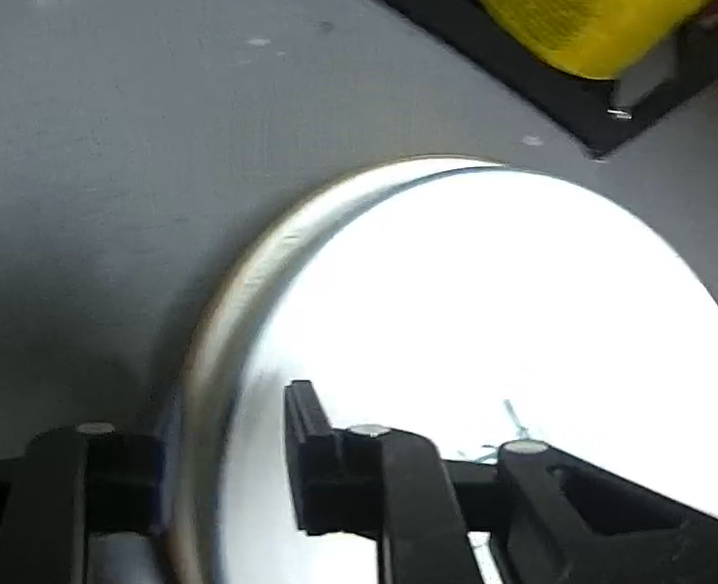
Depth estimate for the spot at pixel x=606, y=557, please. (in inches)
~2.8 inches
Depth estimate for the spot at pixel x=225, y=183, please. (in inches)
~9.2 inches
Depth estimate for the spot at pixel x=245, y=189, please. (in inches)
~9.3 inches
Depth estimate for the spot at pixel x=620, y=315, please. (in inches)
~8.9 inches
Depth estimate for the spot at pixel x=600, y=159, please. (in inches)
~12.5 inches
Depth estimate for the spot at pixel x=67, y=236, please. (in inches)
~8.1 inches
